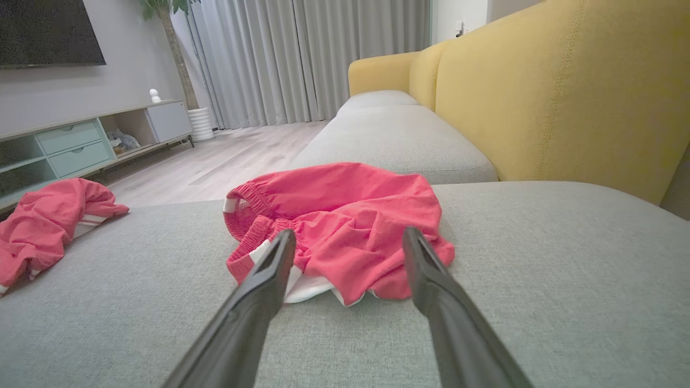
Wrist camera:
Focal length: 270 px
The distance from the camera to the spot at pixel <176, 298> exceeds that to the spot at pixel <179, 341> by 41 mm.
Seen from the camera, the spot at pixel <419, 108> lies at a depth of 1373 mm.
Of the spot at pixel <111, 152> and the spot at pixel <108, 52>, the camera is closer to the spot at pixel <111, 152>.
